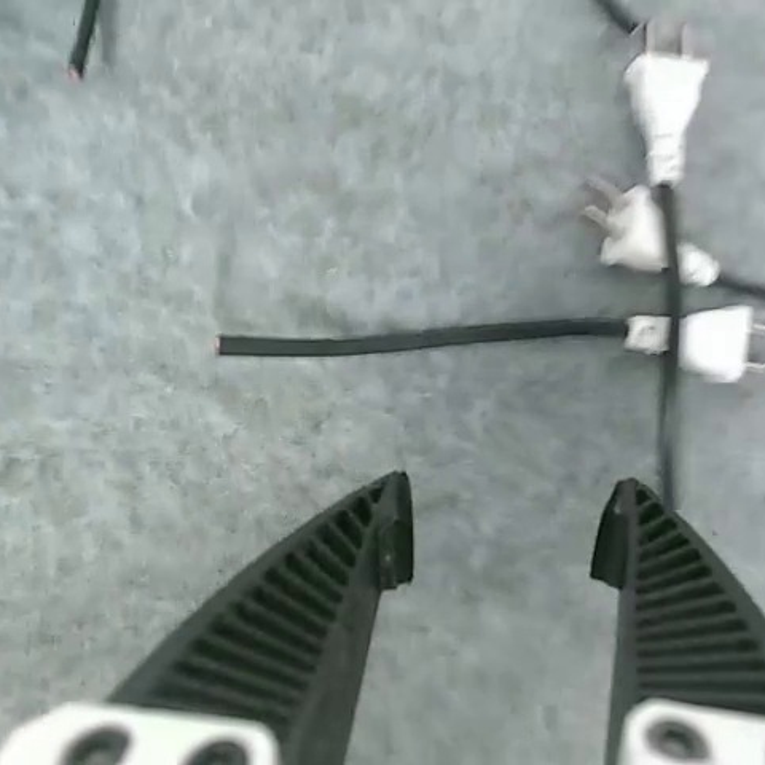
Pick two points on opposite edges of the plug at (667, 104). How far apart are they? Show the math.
Real size ≈ 2.1 cm
Opposite edges: (630, 96), (694, 111)
Apparent size = √((694 − 630)² + (111 − 96)²) = 66 px
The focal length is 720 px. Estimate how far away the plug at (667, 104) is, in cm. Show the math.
Distance from the camera = focal length × real size ÷ apparent size = 720 × 2.1 ÷ 66 = 22.9 cm
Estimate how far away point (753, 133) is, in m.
0.250
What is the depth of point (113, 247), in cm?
20.5
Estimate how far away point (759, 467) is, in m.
0.248
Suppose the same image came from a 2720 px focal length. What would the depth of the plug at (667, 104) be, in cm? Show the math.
Distance from the camera = focal length × real size ÷ apparent size = 2720 × 2.1 ÷ 66 = 86.5 cm
